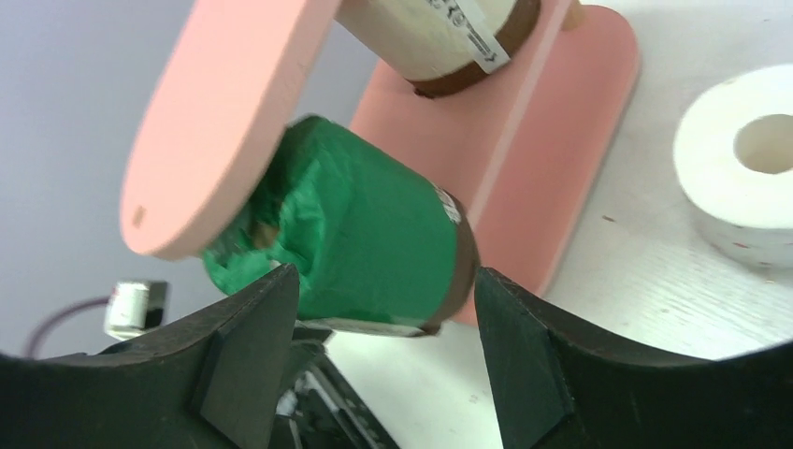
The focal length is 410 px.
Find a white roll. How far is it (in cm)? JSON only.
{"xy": [733, 139], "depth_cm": 26.2}
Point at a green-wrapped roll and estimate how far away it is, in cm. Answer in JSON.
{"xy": [345, 215], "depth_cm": 19.3}
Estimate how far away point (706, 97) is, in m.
0.280
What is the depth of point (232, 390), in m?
0.087
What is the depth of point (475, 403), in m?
0.441
